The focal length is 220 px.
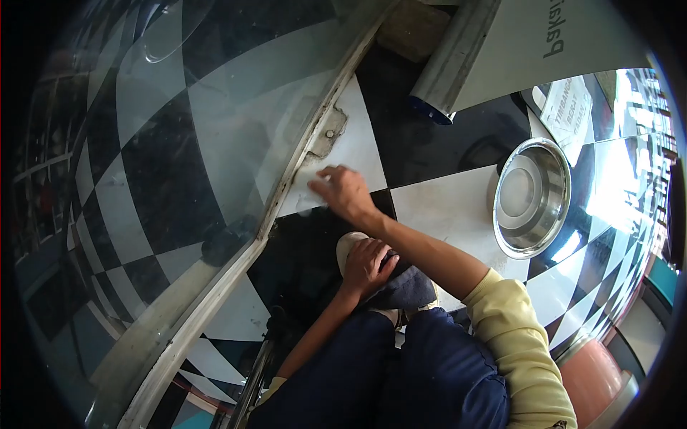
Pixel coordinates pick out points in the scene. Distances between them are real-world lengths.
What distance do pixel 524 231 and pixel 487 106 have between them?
1.043 ft

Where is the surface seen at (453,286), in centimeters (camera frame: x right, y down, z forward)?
(15.1, 10.3, 27.5)

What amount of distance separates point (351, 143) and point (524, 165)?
0.418 metres

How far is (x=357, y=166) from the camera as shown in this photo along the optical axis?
430 mm

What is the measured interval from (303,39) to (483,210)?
537 mm

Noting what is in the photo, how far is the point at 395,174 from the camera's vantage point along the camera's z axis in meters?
0.435

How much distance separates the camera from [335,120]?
0.399m

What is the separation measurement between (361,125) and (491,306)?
1.242 ft

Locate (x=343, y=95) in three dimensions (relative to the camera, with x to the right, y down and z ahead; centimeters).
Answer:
(-0.8, -23.1, 38.7)

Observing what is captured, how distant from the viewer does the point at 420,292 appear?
38.9cm

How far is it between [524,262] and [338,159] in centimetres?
60.8

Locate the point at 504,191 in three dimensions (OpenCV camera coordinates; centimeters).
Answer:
(37.1, -5.2, 42.1)

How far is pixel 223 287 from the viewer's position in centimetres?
28.7

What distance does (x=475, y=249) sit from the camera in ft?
1.552

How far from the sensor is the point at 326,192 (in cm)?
35.3

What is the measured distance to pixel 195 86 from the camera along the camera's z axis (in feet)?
1.231

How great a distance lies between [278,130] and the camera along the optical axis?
1.232 feet
